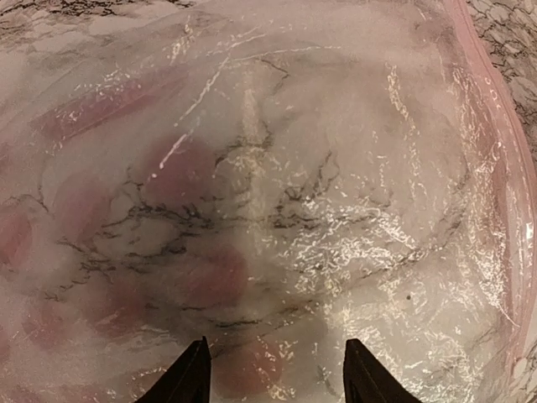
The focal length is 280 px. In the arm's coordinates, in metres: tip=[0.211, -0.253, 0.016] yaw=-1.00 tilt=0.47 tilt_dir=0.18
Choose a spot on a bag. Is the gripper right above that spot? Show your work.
Bag: at (278, 180)
Where the gripper would land: (271, 343)
Error right in the picture ~ 0.004 m
Error up in the picture ~ 0.063 m
Picture right, in the arm's axes = (cos(yaw), sin(yaw)) = (cos(-1.00), sin(-1.00)) = (0.540, -0.841)
Picture up, in the arm's axes = (-sin(yaw), cos(yaw)) = (0.841, 0.540)
Move = error right * picture right + error up * picture up = 0.004 * (0.540, -0.841) + 0.063 * (0.841, 0.540) = (0.055, 0.031) m
Target = tip + move = (0.211, -0.253) + (0.055, 0.031) = (0.266, -0.222) m
Length of the move = sqrt(0.055**2 + 0.031**2) = 0.063 m
Lined up (within 0.02 m)? 0.063 >= 0.02, so no
